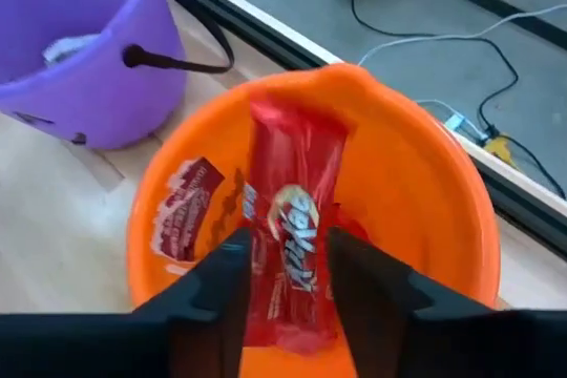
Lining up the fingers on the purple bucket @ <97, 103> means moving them 13.2 centimeters left and 2.6 centimeters up.
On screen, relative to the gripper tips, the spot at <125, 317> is lower.
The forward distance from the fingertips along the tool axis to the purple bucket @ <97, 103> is 15.5 centimeters.
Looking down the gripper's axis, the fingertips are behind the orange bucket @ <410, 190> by 8.1 centimeters.
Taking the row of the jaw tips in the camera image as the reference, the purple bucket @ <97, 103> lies above it.
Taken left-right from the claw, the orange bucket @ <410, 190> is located 6.9 centimeters right.
